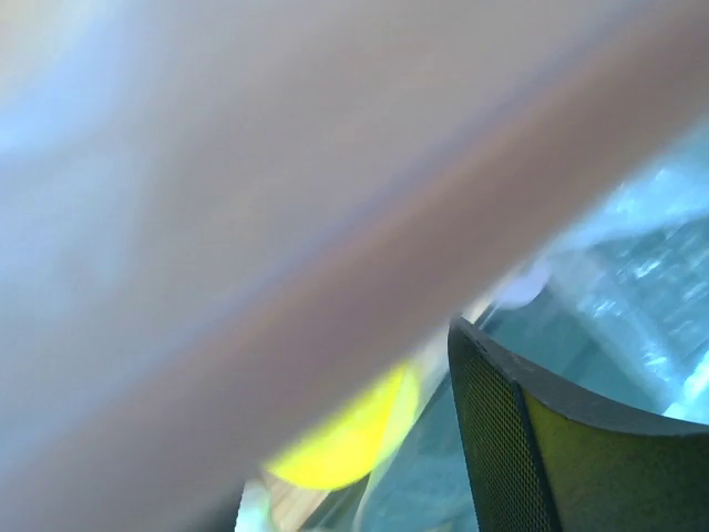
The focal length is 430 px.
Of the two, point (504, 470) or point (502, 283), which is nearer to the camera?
point (504, 470)

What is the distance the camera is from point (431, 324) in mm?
255

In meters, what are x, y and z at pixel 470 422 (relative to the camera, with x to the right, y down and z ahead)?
(0.030, 0.042, 0.119)

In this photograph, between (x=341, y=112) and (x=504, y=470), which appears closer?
(x=504, y=470)

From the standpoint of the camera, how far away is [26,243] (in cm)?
23.6

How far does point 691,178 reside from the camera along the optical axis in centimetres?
27.1

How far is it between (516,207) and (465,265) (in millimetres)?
47

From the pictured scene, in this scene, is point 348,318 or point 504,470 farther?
point 348,318

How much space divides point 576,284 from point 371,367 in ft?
0.44

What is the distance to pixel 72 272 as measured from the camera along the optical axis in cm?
23.8

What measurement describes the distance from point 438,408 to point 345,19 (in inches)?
9.31

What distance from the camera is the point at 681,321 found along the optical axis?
0.27 meters

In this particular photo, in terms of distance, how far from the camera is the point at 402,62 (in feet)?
0.84

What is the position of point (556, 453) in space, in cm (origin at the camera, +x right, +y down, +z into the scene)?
(3.1, 2.9, 6.8)

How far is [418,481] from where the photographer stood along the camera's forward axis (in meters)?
0.25

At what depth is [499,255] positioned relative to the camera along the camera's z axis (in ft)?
0.85

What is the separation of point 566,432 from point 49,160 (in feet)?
0.92

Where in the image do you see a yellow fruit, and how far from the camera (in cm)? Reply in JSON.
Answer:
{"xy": [343, 443], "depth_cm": 24.9}
